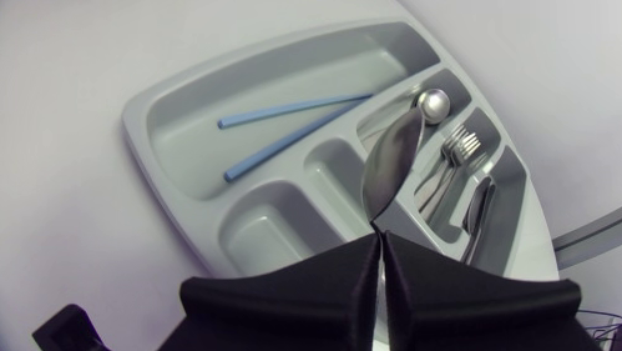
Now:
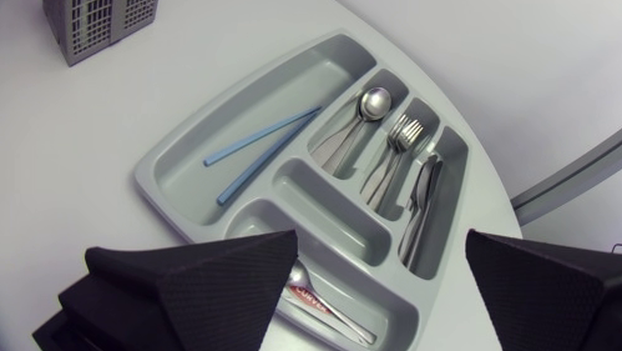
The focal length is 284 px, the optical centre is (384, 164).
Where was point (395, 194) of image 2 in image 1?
[448, 212]
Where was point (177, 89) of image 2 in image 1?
[207, 37]
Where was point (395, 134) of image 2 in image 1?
[451, 144]
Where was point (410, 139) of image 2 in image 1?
[467, 153]
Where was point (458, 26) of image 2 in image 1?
[520, 46]
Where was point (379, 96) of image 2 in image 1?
[438, 99]
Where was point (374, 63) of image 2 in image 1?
[437, 60]
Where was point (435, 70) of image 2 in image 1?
[490, 90]
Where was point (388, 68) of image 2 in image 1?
[451, 68]
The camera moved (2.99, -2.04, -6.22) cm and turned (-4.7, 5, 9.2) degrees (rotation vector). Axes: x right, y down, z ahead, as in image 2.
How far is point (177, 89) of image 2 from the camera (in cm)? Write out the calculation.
Same point in image 1: (207, 37)
Lens distortion: too large to triangulate
Depth ≈ 24.1 cm
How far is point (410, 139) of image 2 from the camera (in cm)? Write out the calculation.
Same point in image 1: (467, 153)
Lens distortion: small
With the camera's turn undone = (467, 153) rotated by (4.7, -5, -9.2) degrees = (437, 119)
Shift in x = 437 − 410 = 27 px
Pixels from centre = 437 − 384 = 53 px
Depth = (focal length × move right − pixels from centre × move ahead) / shift = (284 × 2.99 − 53 × (-6.22)) / 27 = (849.16 − (-329.66)) / 27 = 1178.82 / 27 = 43.7 cm
